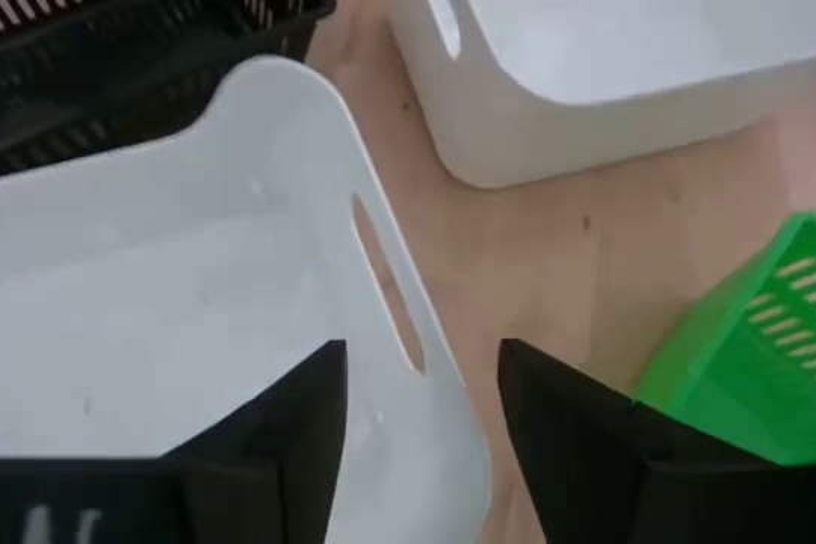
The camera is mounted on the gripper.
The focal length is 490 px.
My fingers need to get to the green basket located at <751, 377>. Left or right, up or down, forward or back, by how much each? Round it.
15 centimeters right, 6 centimeters down, 8 centimeters forward
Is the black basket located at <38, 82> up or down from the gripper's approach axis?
up
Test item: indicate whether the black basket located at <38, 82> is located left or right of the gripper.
left
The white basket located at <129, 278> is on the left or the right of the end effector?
left
